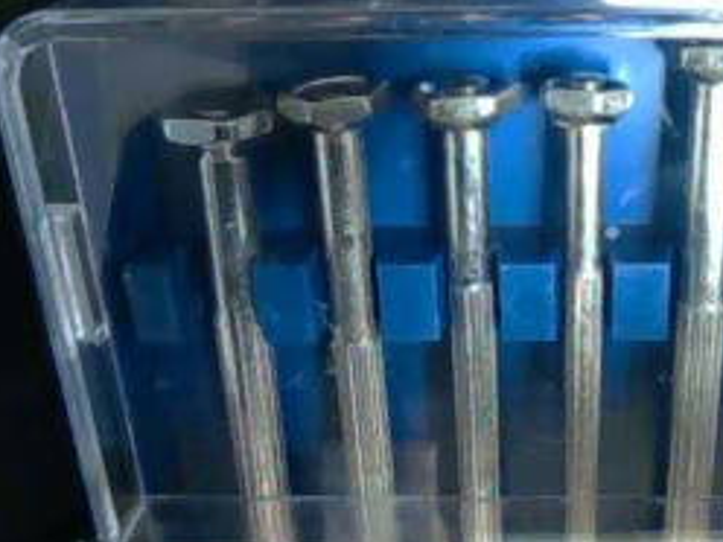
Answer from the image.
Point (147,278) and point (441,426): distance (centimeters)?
about 2.4 cm
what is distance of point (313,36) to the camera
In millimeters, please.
about 62 mm
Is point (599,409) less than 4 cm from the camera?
no
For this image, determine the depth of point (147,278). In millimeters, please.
about 70 mm
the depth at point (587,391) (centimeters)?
about 6.9 cm
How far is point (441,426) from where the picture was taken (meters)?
about 0.073 m
